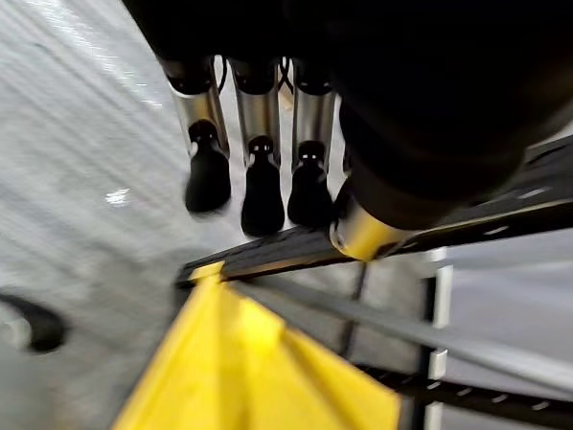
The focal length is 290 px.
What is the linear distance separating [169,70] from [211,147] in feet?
0.106

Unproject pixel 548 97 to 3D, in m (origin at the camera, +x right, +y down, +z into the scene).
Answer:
(0.040, -0.018, 0.042)

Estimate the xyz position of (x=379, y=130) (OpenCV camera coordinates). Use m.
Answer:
(0.019, -0.017, 0.057)

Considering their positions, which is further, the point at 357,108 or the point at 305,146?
the point at 305,146

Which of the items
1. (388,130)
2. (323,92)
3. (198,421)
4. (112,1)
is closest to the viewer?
(388,130)

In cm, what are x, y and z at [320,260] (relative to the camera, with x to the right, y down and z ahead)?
(3.2, 4.2, 26.6)

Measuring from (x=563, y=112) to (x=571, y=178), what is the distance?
0.401 ft

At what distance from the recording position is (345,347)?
0.732 meters

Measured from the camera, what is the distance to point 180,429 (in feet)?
1.077

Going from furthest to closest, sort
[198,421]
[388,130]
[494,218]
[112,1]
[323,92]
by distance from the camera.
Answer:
[112,1]
[198,421]
[494,218]
[323,92]
[388,130]

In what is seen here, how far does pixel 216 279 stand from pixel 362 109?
397 millimetres

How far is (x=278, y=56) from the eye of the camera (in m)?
0.084

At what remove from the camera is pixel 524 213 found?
0.454 feet

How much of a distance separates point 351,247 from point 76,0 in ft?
2.575

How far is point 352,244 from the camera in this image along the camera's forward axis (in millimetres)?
92

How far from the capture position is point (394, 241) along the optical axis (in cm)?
8.4

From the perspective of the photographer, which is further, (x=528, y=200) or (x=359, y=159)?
(x=528, y=200)

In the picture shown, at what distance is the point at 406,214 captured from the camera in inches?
2.67

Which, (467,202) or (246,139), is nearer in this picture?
(467,202)

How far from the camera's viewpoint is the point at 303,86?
108 mm

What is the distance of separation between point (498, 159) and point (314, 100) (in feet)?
0.241

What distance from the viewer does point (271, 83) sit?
121 millimetres

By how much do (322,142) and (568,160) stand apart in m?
0.127
